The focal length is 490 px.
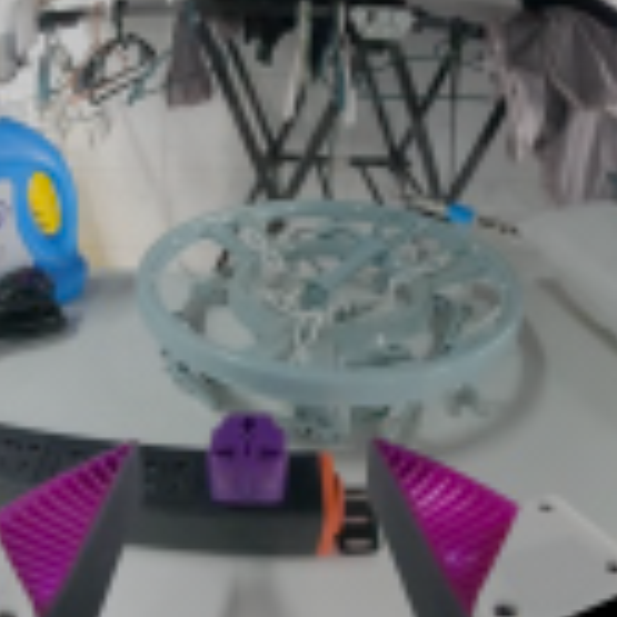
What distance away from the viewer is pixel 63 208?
1.353 ft

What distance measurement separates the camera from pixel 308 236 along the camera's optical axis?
474mm

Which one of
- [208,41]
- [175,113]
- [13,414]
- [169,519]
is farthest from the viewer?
[175,113]

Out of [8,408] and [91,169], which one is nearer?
[8,408]

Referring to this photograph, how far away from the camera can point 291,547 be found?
0.780 ft

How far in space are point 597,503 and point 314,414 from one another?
0.22m

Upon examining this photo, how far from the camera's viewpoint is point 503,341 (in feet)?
1.03

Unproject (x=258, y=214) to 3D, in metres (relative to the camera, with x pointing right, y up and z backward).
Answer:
(-0.051, 0.098, -0.499)

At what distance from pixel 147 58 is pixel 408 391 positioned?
993 mm

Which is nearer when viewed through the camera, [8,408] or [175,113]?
[8,408]

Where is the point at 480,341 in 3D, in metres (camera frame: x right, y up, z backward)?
(0.114, -0.023, -0.307)

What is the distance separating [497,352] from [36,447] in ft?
0.96

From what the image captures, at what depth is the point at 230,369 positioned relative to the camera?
283mm

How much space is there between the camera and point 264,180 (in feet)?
3.34

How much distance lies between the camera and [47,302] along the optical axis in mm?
385

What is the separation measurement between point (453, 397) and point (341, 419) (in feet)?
0.32

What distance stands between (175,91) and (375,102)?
632mm

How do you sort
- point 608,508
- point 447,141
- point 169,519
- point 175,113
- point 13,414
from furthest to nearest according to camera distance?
point 447,141, point 175,113, point 13,414, point 608,508, point 169,519

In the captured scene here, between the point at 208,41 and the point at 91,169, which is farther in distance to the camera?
the point at 91,169

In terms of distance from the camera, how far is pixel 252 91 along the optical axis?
4.345 feet

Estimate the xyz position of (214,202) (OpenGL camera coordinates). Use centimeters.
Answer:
(-31.8, 35.7, -160.3)

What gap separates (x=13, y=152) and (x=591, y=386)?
0.55m

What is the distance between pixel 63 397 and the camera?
33.2 cm
